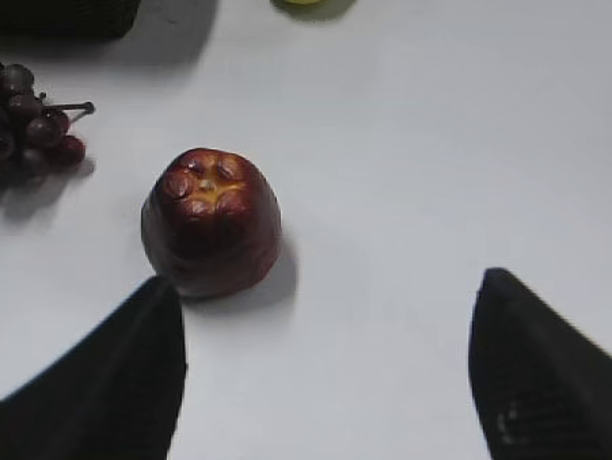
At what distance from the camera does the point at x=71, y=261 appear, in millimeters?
around 400 millimeters
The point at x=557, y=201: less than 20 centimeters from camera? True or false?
false
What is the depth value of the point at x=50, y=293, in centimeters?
around 38.9 centimeters
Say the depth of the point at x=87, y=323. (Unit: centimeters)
around 37.9 centimeters
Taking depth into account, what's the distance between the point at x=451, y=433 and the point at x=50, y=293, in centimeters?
around 23.2 centimeters
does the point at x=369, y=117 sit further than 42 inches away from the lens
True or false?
false
